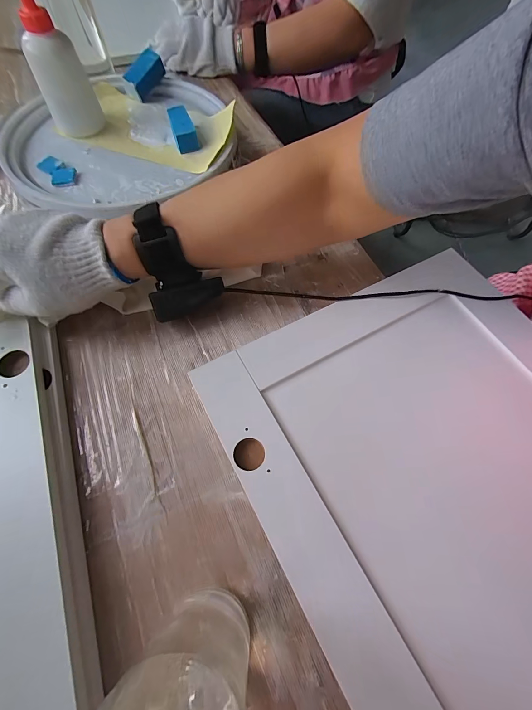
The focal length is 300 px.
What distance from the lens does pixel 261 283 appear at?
0.339m

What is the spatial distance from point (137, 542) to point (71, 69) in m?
0.516

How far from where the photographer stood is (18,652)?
515 mm

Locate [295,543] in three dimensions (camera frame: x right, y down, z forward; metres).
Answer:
(0.021, 0.137, 0.219)

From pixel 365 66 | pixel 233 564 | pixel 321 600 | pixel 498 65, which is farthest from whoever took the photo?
pixel 365 66

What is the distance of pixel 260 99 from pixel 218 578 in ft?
2.734

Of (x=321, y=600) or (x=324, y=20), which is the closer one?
(x=321, y=600)

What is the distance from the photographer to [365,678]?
7.48 inches

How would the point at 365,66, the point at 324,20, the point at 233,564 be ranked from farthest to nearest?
the point at 365,66
the point at 324,20
the point at 233,564

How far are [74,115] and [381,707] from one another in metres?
0.653

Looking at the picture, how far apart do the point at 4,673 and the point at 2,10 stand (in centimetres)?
130.9

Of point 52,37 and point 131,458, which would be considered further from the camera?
point 52,37

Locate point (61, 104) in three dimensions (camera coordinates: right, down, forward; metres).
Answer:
(-0.260, -0.318, 0.382)

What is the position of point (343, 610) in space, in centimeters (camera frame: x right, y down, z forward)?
(5.2, 17.2, 20.2)

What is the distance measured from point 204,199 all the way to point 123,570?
0.948 feet

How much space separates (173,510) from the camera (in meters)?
0.241

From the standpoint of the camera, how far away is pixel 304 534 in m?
0.224

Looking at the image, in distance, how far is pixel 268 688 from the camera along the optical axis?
7.67 inches

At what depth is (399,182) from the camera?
20.1 centimetres

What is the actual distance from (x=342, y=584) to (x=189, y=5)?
0.936m

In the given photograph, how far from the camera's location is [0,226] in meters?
0.236

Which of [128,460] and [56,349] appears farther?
[56,349]

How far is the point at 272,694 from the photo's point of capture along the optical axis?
0.194 metres
